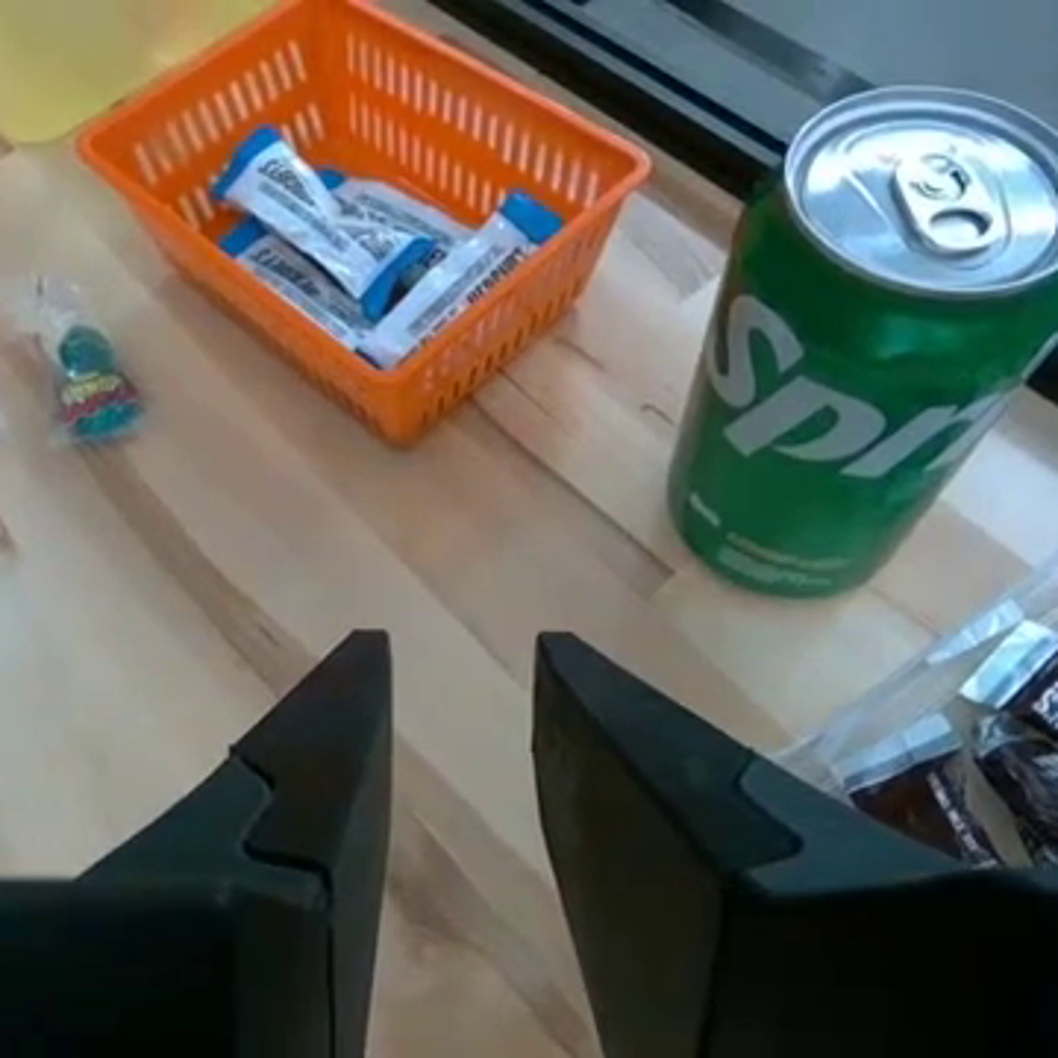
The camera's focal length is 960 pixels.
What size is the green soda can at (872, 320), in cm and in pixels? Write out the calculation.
True span ≈ 12.2 cm
Edge pixels: (711, 563), (1012, 110)
Span in the image = √((1012 − 711)² + (563 − 110)²) = 544 px
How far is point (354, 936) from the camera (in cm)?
7.4
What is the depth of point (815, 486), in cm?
21.2
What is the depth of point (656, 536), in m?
0.282
